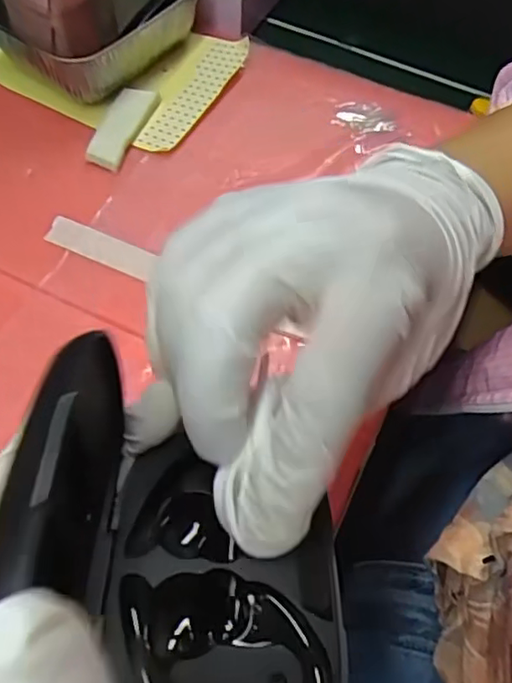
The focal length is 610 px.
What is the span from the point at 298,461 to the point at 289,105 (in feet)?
1.100

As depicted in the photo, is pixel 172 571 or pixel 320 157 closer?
pixel 172 571

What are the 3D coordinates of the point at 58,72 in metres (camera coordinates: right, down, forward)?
(-0.124, -0.169, 0.376)

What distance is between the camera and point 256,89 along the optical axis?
0.419m

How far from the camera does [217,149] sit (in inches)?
15.50

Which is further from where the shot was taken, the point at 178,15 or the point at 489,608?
the point at 178,15

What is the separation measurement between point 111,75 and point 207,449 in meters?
0.314

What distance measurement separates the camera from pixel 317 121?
417 mm

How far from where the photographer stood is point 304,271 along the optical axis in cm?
14.9

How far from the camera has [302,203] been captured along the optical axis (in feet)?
0.517

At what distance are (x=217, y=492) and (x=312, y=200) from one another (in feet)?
0.268

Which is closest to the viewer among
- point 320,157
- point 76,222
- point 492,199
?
point 492,199

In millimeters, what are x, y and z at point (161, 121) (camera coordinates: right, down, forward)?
(-64, -148, 404)

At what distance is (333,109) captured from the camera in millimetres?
424

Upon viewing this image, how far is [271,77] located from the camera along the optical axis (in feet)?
1.400

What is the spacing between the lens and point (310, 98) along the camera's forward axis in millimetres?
426

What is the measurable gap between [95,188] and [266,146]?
115mm

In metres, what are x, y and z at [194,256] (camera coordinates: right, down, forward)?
(-0.016, -0.023, 0.163)

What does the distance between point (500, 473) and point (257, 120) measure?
0.272 meters

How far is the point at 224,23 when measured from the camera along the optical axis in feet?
1.505

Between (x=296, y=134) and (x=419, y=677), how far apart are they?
326 mm

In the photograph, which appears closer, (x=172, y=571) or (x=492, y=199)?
(x=172, y=571)

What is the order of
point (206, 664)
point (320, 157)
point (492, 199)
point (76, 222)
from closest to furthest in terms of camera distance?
point (206, 664) → point (492, 199) → point (76, 222) → point (320, 157)
